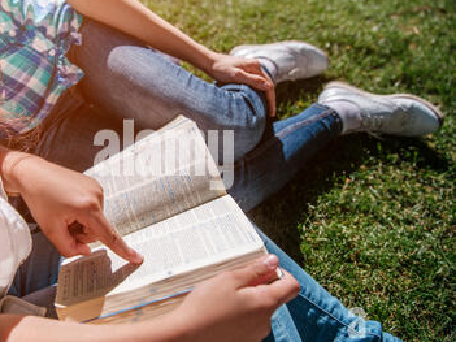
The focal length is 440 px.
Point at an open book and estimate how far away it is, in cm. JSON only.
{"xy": [159, 230], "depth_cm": 53.3}
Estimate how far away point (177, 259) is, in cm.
47.9
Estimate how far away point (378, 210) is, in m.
0.770
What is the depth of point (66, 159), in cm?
64.5
